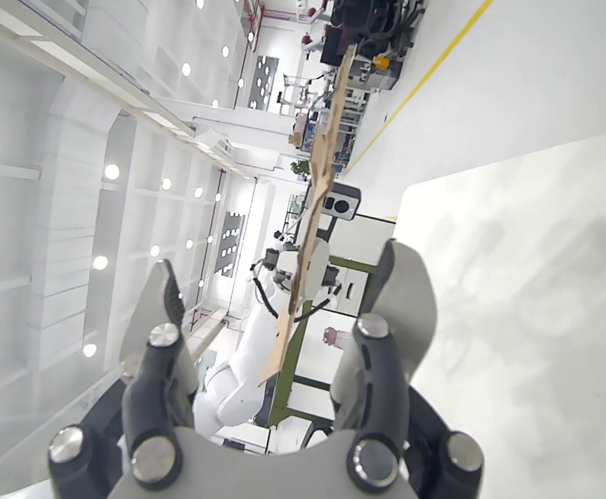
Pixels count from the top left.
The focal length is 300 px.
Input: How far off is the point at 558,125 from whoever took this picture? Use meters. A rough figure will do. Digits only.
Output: 1.1
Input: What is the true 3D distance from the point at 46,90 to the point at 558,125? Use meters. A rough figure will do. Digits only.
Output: 5.1
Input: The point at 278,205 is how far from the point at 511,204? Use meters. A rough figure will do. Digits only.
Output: 6.3
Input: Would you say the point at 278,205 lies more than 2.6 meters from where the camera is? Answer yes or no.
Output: yes
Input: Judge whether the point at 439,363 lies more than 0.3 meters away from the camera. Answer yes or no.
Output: yes
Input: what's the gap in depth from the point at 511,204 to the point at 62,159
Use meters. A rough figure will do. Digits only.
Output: 3.4
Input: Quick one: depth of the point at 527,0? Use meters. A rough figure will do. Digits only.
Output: 1.3
